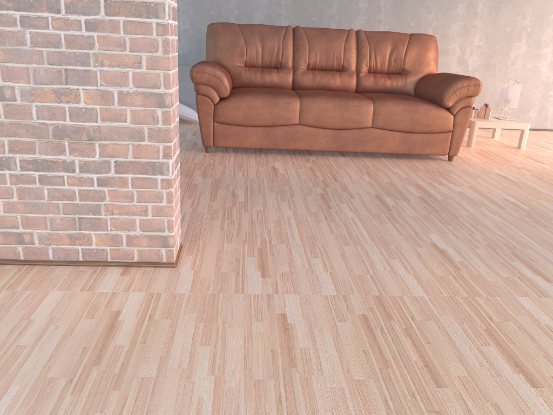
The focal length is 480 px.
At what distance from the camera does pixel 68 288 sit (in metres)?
1.65

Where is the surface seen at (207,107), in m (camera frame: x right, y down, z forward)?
(-0.51, -0.74, 3.52)

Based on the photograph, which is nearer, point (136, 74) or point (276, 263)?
point (136, 74)

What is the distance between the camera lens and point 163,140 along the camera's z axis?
1.68 meters

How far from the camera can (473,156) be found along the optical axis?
4036 mm

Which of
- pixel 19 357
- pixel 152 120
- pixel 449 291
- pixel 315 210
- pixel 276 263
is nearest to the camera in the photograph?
pixel 19 357

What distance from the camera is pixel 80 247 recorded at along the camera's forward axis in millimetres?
1793

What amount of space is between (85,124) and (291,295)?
36.5 inches

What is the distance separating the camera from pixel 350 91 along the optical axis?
13.6 feet

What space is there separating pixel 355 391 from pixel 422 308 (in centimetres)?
52

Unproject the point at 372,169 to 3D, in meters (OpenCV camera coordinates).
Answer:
(0.69, -0.27, 3.43)

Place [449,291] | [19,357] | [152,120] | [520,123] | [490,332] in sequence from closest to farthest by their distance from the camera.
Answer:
[19,357], [490,332], [152,120], [449,291], [520,123]

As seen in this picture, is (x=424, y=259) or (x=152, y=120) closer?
(x=152, y=120)

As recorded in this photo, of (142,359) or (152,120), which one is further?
(152,120)

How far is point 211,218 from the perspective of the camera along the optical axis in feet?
7.75

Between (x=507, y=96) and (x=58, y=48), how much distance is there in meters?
4.09

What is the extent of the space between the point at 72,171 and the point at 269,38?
2.82 m

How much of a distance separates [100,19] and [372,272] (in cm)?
132

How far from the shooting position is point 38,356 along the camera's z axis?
130 centimetres

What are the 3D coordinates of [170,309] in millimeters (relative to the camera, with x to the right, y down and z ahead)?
(-345, 333, 1559)

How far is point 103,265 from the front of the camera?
1.82 meters

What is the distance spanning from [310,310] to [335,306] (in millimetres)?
92

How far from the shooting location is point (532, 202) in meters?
2.88
